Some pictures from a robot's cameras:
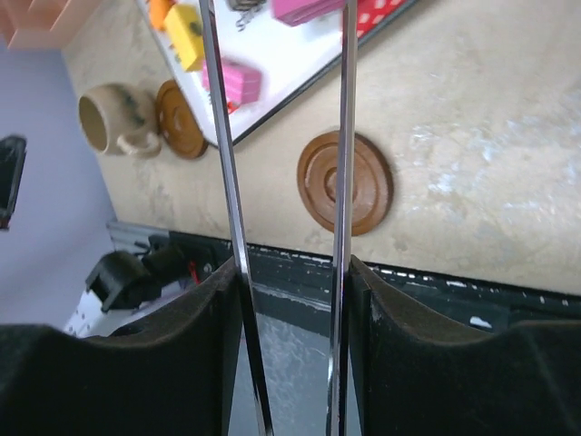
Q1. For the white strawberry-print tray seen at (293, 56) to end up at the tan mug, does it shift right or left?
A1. left

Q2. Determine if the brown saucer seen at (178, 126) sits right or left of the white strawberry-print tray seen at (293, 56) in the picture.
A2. left

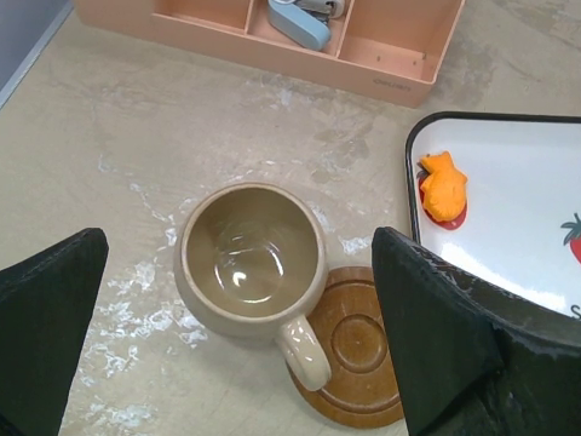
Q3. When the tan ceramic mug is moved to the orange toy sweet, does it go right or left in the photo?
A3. right

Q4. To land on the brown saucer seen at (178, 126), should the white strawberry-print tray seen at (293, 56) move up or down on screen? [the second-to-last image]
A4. down

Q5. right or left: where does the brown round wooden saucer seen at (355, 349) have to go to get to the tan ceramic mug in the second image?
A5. left

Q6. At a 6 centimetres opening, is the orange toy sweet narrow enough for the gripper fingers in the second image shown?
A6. yes

